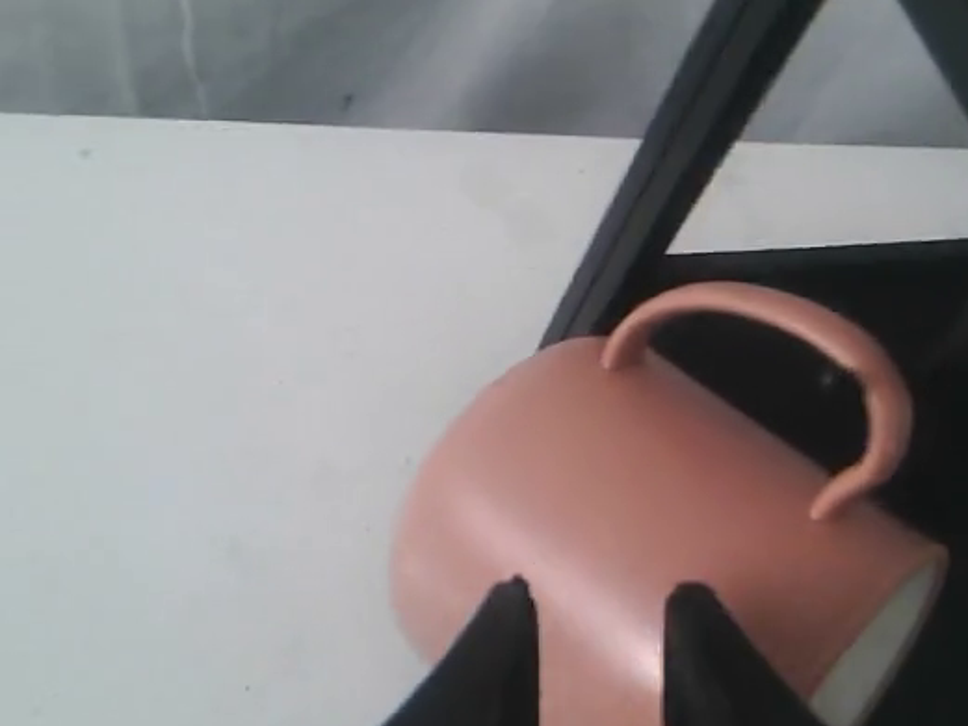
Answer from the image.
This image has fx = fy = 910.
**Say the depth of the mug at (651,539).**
15.8 centimetres.

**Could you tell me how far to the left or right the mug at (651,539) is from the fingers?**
Right 0.9 centimetres.

